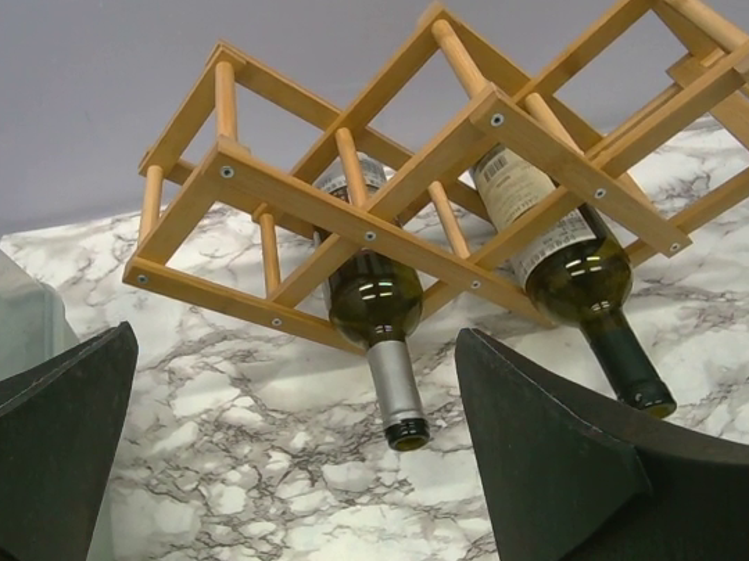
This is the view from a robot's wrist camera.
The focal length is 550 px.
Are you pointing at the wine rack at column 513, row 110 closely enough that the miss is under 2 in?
nope
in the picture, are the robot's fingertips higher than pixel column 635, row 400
yep
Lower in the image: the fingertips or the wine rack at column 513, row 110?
the fingertips
